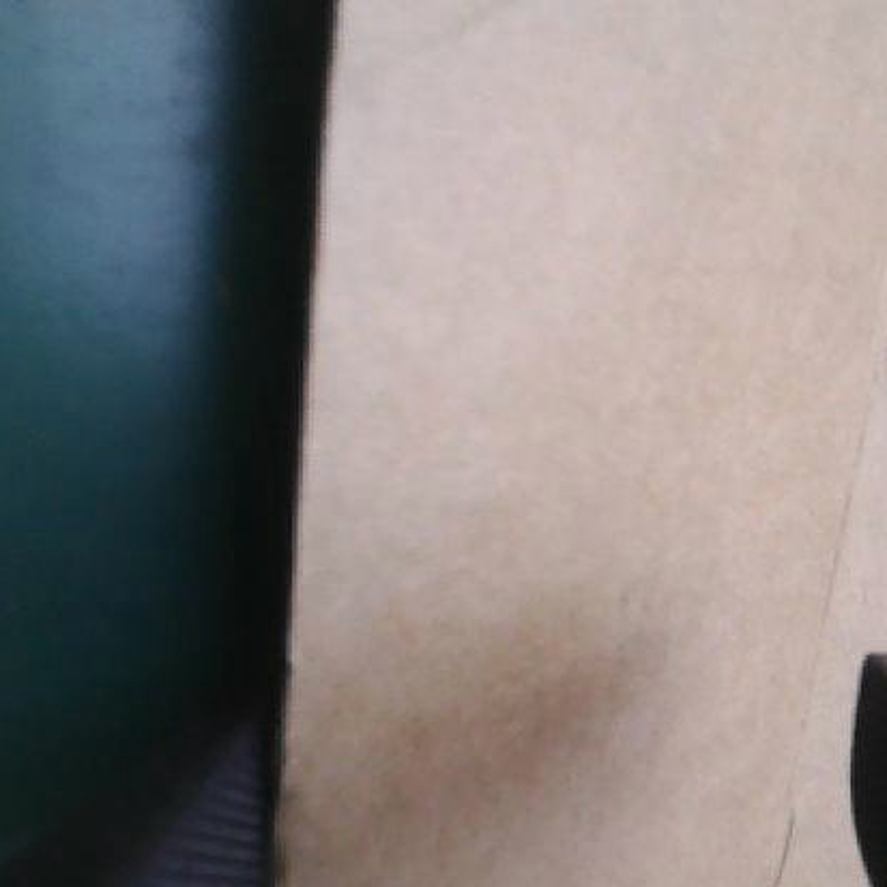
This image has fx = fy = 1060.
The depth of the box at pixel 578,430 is 12 cm.
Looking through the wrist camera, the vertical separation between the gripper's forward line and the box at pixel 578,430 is 3 cm up.
